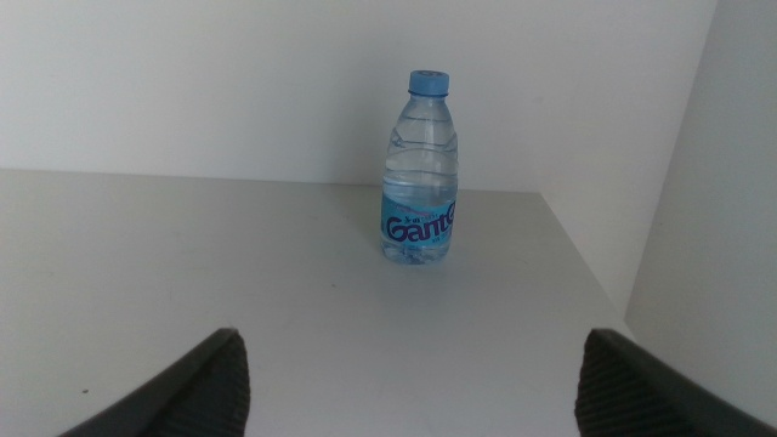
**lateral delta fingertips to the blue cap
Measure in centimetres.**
Right by 2.5 cm.

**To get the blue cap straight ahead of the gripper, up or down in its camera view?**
Up.

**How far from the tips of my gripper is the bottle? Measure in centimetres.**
Approximately 36.2 cm.

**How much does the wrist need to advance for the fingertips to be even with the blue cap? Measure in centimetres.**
Approximately 37.1 cm.

